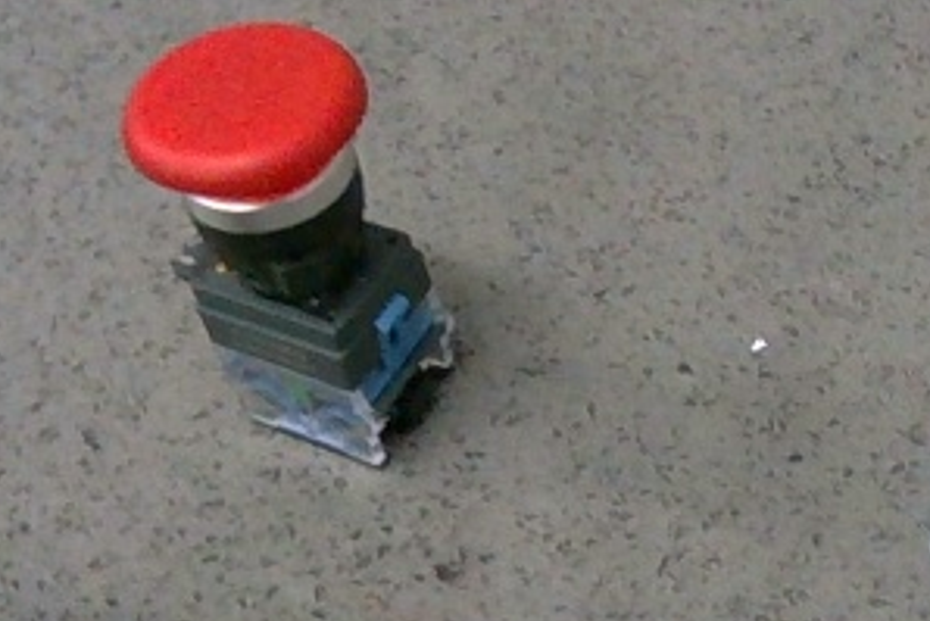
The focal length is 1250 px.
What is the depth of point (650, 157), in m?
0.296
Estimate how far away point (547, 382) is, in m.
0.258
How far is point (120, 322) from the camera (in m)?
0.272
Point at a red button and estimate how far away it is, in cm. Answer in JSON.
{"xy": [244, 113], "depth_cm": 19.2}
